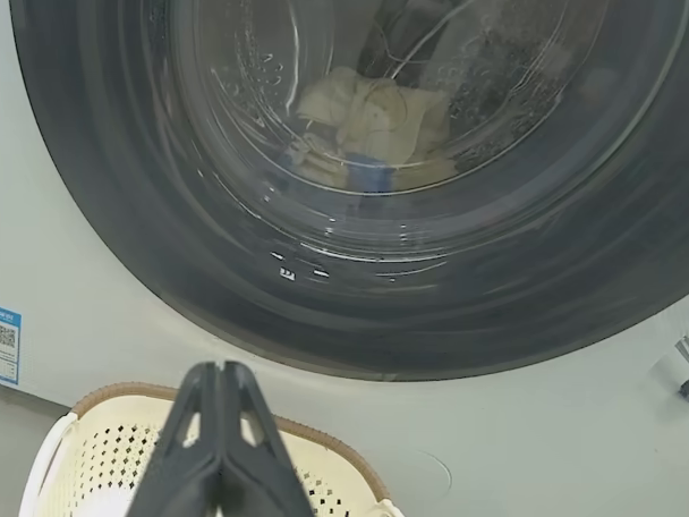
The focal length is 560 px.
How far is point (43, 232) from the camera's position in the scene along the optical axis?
1.388ft

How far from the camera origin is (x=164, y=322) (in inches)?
18.70

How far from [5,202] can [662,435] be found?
1.081 meters

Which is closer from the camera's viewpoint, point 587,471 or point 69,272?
point 69,272

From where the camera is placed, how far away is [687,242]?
0.391 meters

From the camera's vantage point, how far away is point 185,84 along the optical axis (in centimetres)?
37.7

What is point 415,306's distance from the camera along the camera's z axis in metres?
0.431

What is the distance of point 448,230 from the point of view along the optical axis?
0.446 meters

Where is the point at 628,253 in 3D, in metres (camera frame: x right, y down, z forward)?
(0.177, -0.002, 0.400)

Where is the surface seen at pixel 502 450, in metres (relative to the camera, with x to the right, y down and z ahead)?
(0.148, 0.184, 0.562)

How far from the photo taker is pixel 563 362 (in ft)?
1.620

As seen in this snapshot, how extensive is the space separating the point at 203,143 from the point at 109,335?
0.212 m

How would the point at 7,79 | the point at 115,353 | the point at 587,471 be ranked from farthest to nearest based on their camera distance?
the point at 587,471, the point at 115,353, the point at 7,79

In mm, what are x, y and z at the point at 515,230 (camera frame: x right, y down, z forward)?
(118, -18, 435)

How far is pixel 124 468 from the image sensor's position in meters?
0.515

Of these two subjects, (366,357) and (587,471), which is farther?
(587,471)

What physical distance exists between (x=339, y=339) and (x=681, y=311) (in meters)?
0.250

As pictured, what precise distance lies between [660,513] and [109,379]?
81.2 cm

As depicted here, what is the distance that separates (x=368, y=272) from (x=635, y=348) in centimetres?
22.0

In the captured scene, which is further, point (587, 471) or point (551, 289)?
point (587, 471)

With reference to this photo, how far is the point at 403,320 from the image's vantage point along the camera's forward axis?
1.418 feet

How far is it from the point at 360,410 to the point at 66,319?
0.956 ft

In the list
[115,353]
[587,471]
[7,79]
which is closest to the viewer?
[7,79]
